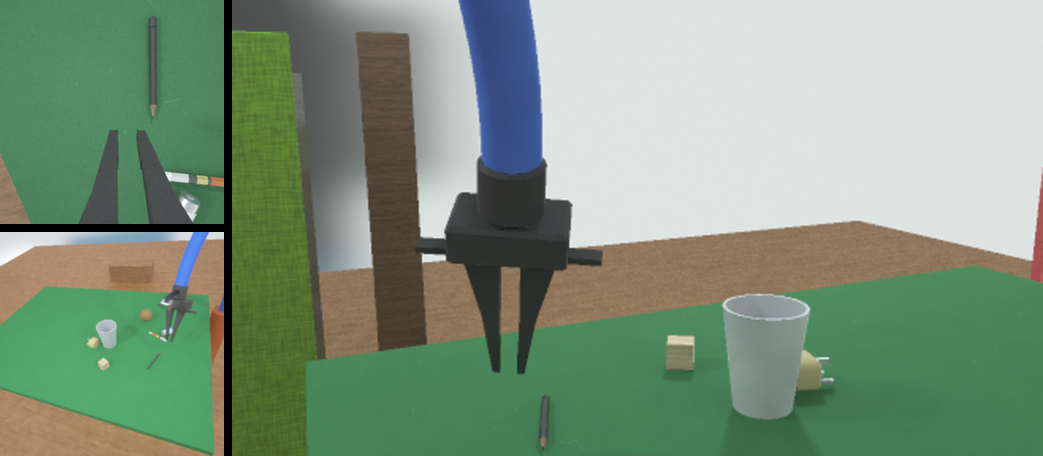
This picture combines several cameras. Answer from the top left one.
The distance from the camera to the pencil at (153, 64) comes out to 22.2 cm.
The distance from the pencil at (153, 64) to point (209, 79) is 6.3 cm.
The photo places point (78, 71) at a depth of 23.8 cm.
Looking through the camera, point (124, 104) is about 23.7 cm away.
